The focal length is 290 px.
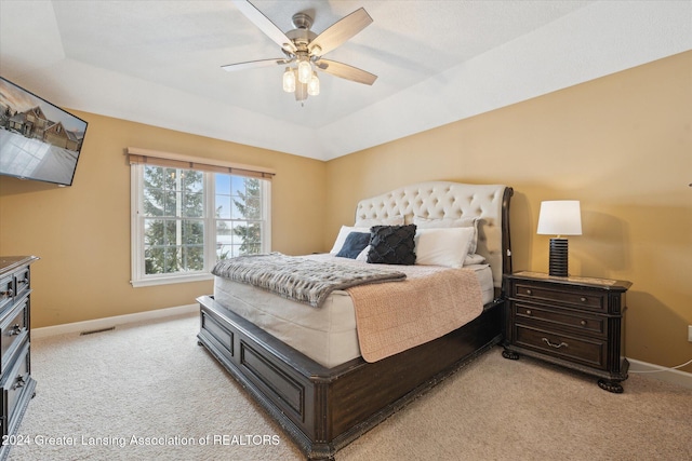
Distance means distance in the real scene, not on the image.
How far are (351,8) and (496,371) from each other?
3.03m

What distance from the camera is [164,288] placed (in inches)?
147

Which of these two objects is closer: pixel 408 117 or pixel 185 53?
pixel 185 53

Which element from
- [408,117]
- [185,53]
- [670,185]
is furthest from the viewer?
[408,117]

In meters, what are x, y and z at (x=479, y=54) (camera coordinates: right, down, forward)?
(1.26, -1.66, 2.74)

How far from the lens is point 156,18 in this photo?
2.33 meters

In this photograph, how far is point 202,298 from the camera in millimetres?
2787

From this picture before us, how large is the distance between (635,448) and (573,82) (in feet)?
9.00

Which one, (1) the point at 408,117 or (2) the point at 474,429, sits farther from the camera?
(1) the point at 408,117

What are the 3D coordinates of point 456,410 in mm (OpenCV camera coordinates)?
(684, 1114, 1793)

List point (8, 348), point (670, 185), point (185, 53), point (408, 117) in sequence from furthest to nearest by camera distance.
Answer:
point (408, 117)
point (185, 53)
point (670, 185)
point (8, 348)

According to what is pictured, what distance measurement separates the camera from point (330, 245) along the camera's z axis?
525 cm

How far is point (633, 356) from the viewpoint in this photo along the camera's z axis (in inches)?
92.5

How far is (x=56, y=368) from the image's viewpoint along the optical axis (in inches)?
91.5

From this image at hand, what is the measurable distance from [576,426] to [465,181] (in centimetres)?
243

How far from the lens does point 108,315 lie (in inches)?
133

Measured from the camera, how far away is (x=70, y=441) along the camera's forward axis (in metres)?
1.55

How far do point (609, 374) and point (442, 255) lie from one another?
1.39m

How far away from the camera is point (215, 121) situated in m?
3.90

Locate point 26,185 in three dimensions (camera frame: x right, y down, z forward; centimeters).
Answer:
(-322, -46, 293)

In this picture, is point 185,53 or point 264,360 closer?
point 264,360

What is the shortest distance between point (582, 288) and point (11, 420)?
11.7 feet

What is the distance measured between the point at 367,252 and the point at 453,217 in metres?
1.08
